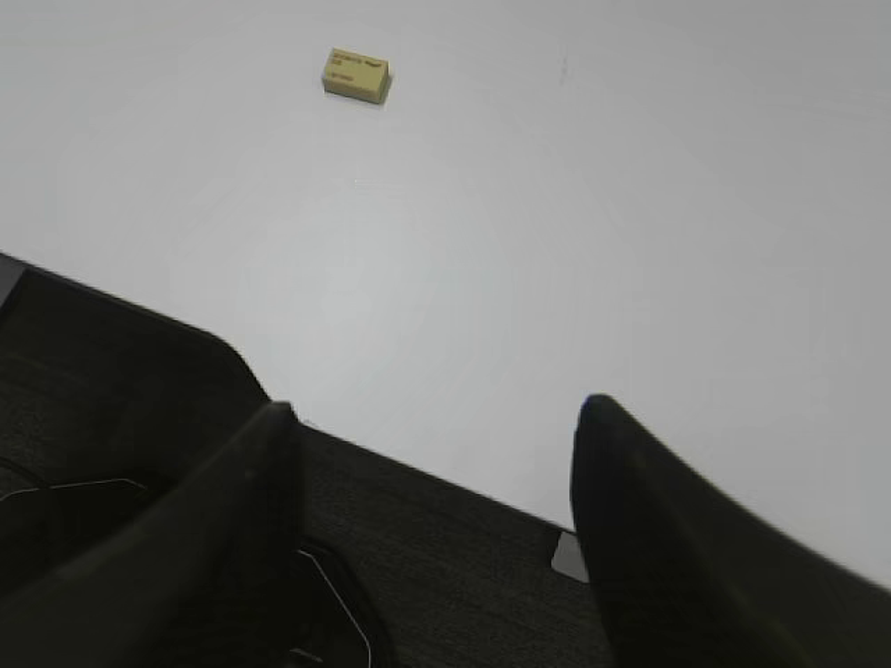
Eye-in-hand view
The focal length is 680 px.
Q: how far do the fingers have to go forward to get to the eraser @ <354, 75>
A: Approx. 28.2 cm
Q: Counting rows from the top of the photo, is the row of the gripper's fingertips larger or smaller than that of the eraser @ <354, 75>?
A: Larger
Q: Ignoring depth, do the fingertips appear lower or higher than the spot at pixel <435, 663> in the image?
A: Higher
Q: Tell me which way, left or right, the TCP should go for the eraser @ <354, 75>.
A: Left
